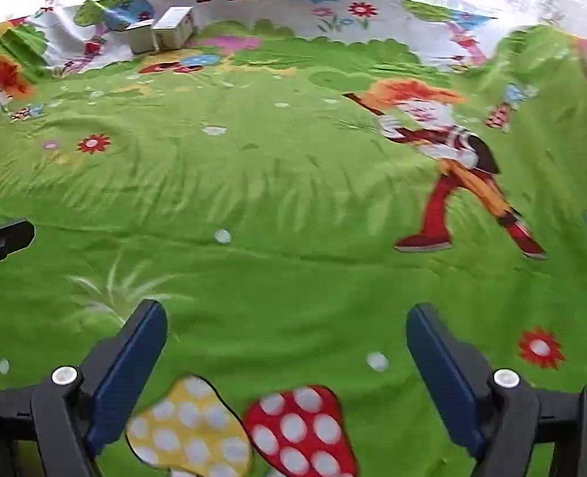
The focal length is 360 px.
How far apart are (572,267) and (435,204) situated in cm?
12.0

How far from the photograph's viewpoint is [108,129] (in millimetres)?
318

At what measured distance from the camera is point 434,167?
0.274 m

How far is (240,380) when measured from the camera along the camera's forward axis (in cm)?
17.2

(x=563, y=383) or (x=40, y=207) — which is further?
(x=40, y=207)

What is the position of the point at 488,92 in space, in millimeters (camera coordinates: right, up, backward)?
(226, 162, -340)

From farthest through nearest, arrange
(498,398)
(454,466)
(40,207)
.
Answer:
(40,207)
(454,466)
(498,398)

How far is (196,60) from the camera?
42.5 centimetres

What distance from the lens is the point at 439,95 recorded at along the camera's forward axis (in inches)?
14.28

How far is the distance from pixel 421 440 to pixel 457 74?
0.414 meters

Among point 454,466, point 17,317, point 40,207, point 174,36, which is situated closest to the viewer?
point 454,466

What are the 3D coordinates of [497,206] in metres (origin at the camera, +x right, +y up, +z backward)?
(0.160, 0.022, -0.247)

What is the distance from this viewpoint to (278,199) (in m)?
0.252

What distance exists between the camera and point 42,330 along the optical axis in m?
0.180

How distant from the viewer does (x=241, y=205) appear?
9.75 inches

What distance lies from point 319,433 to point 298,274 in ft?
0.310

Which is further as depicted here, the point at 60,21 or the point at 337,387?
the point at 60,21

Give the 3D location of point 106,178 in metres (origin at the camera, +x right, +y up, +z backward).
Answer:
(-0.158, 0.048, -0.269)

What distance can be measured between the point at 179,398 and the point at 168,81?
0.363 metres

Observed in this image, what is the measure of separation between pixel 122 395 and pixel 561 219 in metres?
0.294

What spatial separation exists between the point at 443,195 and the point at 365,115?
0.401ft

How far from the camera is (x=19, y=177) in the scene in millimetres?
272

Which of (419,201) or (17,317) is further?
(419,201)
